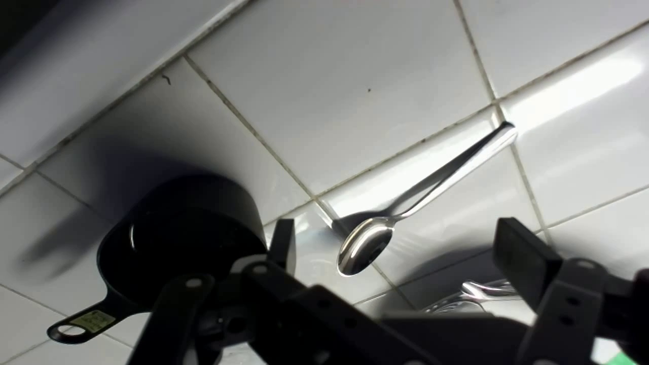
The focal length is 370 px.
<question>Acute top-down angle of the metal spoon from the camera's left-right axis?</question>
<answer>roughly 45°</answer>
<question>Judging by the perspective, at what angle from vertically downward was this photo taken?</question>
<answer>roughly 40°</answer>
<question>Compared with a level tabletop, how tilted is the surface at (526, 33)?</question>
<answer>roughly 0°</answer>
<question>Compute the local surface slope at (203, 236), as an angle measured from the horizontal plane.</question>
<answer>roughly 2°</answer>
